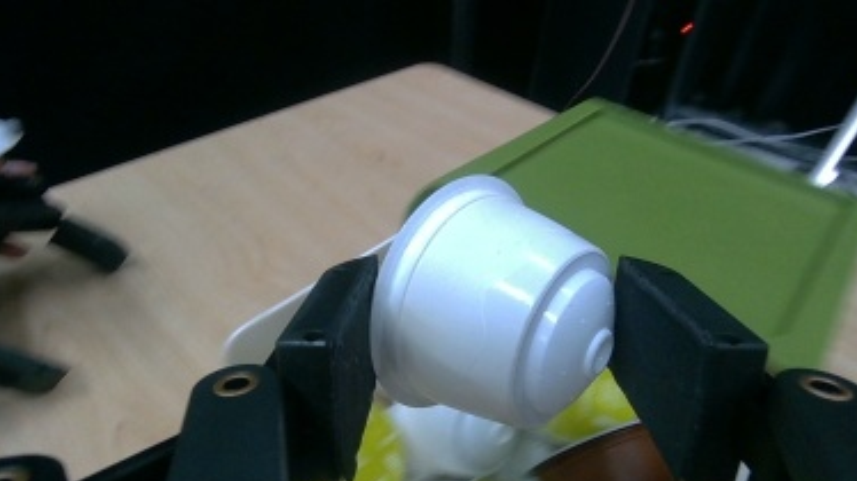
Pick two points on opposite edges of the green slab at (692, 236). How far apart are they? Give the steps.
Physical size ≈ 13.8 cm
Edges: (486, 156), (843, 295)
Size in pixels = sqrt((843 - 486)^2 + (295 - 156)^2) = 383 px
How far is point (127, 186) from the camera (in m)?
0.41
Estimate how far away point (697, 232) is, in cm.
19.1
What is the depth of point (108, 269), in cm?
32.8
